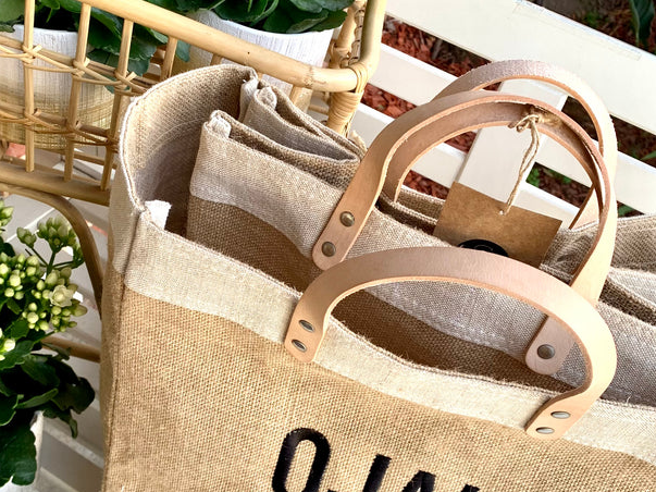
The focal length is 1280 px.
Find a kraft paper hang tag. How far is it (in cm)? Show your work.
Pixel: (495, 225)
Edge pixels: (443, 210), (552, 242)
Size in pixels = √((552 - 443)² + (242 - 210)²) = 114 px
Real size ≈ 8.0 cm
Depth = focal length × real size / size in pixels = 1280 × 8.0 / 114 = 89.8 cm
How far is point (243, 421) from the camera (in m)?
0.91
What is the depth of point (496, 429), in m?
0.86
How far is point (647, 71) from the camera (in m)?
1.34
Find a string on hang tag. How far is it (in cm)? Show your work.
Pixel: (528, 157)
Edge pixels: (504, 213), (535, 113)
Size in pixels = √((535 - 504)² + (213 - 113)²) = 105 px
Real size ≈ 7.1 cm
Depth = focal length × real size / size in pixels = 1280 × 7.1 / 105 = 86.6 cm
